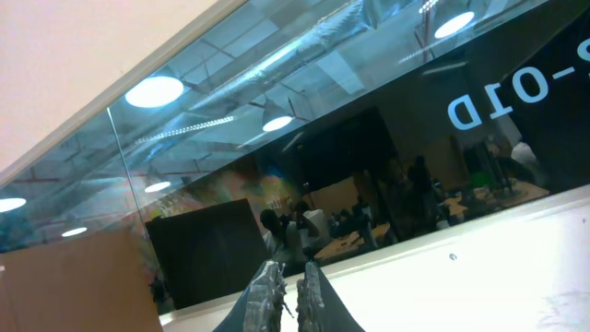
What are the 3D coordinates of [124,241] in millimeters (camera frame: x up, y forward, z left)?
(-297, 1160, 653)

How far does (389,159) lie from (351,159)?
0.115 meters

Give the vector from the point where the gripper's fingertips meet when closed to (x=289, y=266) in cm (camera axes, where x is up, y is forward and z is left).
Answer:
(-30.7, 90.9, 0.8)

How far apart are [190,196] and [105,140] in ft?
1.915

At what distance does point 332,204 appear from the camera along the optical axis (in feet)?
3.134

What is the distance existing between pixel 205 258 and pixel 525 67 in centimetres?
118.4

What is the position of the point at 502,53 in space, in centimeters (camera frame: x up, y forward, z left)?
(29.0, 76.8, -54.6)

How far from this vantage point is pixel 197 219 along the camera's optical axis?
1195mm

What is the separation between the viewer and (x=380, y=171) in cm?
89.3

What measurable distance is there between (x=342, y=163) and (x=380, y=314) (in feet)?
1.462

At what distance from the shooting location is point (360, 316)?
2.764 ft

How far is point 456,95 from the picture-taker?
81.2 cm

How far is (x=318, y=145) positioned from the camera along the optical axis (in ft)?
3.261

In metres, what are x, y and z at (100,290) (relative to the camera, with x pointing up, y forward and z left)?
(-0.425, 1.007, 0.654)

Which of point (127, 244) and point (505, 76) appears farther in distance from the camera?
point (127, 244)

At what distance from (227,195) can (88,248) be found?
0.506 m

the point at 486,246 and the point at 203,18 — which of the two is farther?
the point at 203,18

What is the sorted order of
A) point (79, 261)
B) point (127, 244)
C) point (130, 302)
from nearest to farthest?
point (79, 261)
point (130, 302)
point (127, 244)

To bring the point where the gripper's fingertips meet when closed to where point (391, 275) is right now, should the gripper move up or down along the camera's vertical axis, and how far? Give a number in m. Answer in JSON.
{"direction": "down", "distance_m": 0.264}

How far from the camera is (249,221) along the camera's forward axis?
1095mm

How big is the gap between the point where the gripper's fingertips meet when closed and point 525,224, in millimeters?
813

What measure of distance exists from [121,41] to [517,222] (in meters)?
1.187

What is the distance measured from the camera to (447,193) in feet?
2.655

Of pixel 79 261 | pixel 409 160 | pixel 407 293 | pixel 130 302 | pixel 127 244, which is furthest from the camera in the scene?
pixel 127 244

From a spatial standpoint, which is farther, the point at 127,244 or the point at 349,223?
the point at 127,244

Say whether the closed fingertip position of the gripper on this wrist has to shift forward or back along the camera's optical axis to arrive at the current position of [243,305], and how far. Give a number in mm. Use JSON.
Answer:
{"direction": "back", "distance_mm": 30}

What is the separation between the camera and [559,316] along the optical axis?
668 mm
